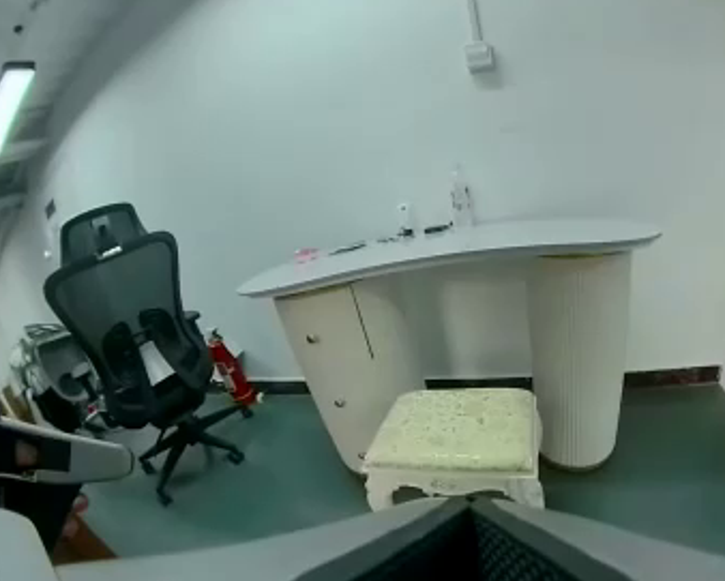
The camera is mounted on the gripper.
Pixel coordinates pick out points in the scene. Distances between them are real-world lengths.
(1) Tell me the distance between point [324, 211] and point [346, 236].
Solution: 13.1 centimetres.
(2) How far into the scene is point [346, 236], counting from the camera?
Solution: 129.3 centimetres.
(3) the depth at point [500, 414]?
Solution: 56.8 centimetres.
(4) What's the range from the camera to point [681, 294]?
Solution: 78.1 centimetres.
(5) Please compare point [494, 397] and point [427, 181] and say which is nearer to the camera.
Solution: Point [494, 397].
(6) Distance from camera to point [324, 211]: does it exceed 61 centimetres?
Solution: Yep.
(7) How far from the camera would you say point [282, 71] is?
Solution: 122.9 centimetres.
